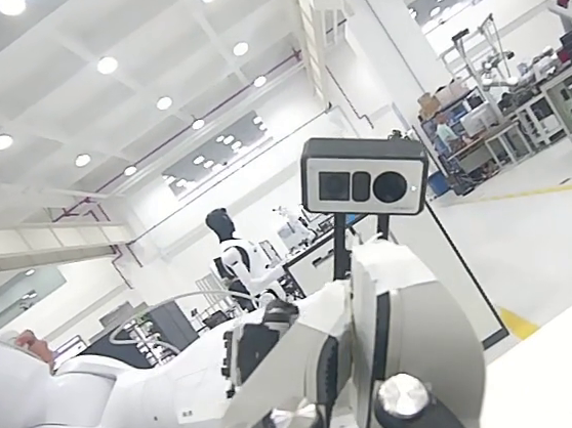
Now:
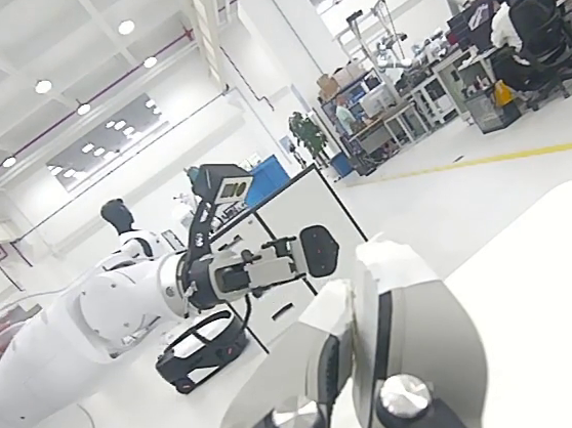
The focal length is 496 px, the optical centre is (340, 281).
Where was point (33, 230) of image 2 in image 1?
[146, 234]
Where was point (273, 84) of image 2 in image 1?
[374, 102]
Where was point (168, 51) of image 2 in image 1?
[277, 71]
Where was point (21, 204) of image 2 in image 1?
[137, 209]
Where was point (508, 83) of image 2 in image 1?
out of view
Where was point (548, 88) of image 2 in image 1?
out of view
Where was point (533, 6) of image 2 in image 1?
out of view
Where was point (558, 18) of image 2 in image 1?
out of view
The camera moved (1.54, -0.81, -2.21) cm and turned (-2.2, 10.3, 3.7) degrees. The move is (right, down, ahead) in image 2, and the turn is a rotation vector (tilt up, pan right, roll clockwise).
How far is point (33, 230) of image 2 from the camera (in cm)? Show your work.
In image 1: (146, 234)
Lens distortion: too large to triangulate
Depth by eye ≈ 664.9 cm
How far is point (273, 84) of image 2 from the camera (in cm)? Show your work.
In image 1: (374, 102)
Lens distortion: small
Corrected for the turn = (374, 102) rotated by (2.2, -10.3, -3.7) degrees = (272, 80)
Disparity in y = 80 - 84 = -4 px, too small to triangulate
Depth by eye ≈ 684.9 cm
